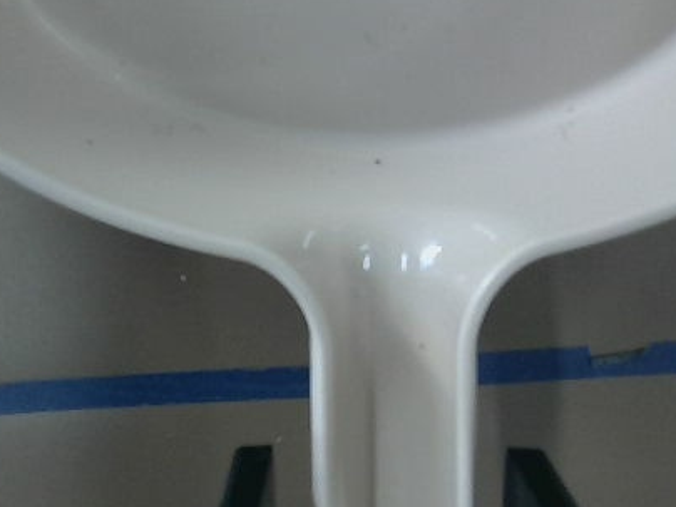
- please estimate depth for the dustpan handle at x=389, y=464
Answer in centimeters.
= 15.4
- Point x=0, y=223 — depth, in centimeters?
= 20.3
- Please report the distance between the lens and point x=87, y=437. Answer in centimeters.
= 21.4
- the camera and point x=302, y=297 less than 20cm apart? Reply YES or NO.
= YES
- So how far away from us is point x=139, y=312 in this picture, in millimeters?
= 208
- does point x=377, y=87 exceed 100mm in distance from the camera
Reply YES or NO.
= YES
